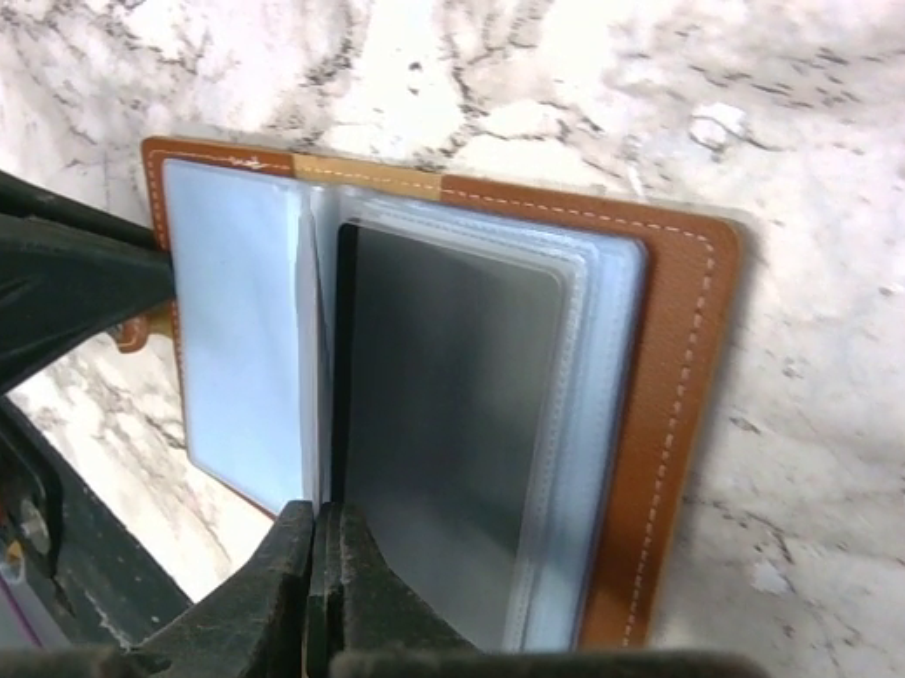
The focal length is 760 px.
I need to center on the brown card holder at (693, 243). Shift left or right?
I'd say right.

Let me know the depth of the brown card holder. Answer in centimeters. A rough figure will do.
I'd estimate 12 cm.

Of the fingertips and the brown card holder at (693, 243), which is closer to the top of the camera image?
The brown card holder at (693, 243) is nearer the top of the camera image than the fingertips.

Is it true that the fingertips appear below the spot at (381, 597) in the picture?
No.

